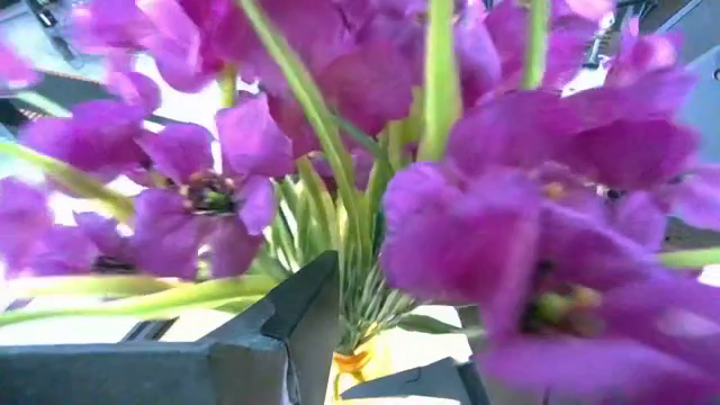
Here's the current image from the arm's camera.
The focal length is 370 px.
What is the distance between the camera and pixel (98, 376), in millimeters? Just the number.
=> 36
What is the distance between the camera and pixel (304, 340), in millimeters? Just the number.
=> 66
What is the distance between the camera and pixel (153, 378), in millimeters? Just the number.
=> 36
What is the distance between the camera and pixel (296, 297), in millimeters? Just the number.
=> 75
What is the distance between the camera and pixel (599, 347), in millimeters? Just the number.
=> 54
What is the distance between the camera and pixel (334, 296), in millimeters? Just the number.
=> 91
